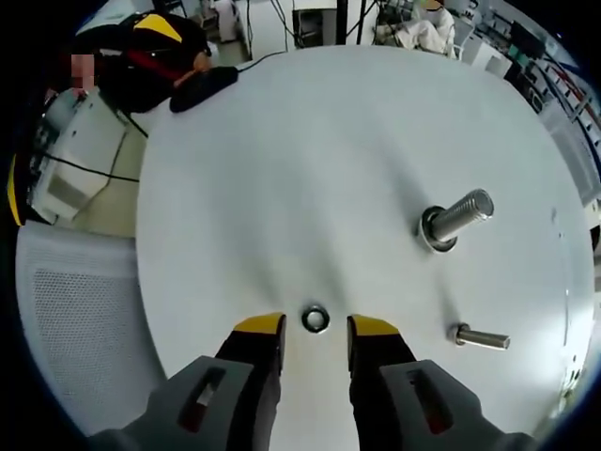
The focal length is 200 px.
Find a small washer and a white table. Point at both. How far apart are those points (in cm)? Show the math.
Small washer: at (315, 320), depth: about 13.1 cm
White table: at (310, 151), depth: about 17.2 cm
Difference across the image: about 13.6 cm
Depth difference = 17.2 - 13.1 = 4.1 cm
Total distance = sqrt(difference across the image^2 + depth difference^2) = sqrt(13.6^2 + 4.1^2) = 14.2 cm
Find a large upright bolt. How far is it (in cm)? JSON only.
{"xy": [455, 219], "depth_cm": 9.8}
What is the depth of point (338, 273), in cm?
14.0
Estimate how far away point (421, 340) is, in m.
0.120
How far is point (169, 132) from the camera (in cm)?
20.1
